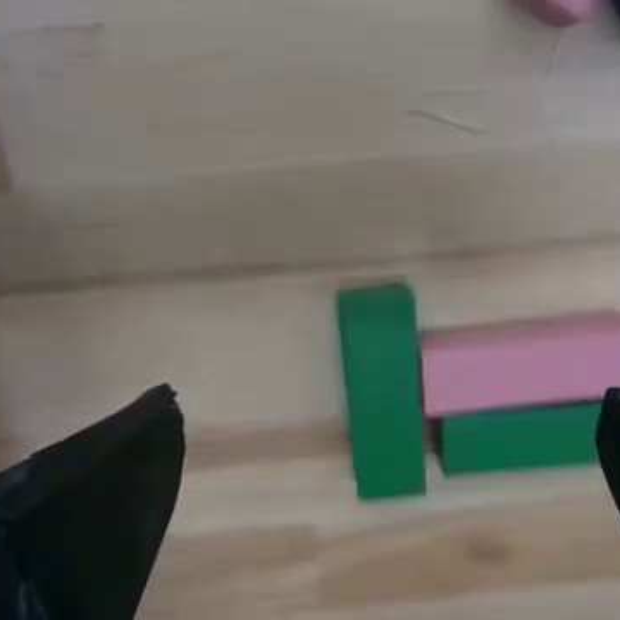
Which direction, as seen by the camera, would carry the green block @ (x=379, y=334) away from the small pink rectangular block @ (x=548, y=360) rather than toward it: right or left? Left
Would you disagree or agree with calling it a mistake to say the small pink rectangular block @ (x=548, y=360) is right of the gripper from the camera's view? Disagree
